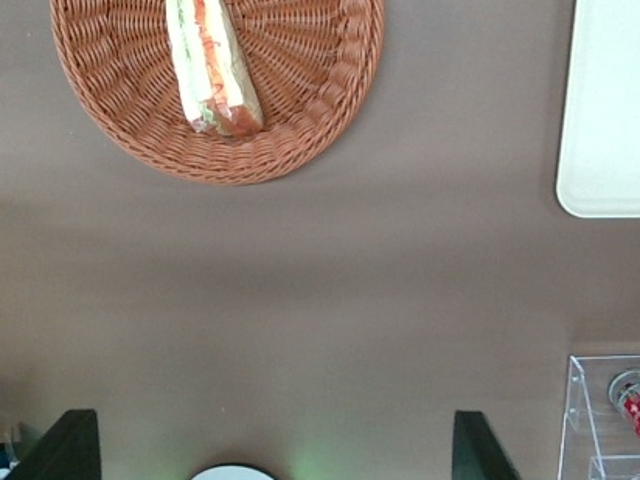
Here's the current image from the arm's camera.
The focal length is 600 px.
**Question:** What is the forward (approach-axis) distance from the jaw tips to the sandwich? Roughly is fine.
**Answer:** Approx. 358 mm

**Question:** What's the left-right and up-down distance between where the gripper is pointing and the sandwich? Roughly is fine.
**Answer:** 79 mm left; 135 mm up

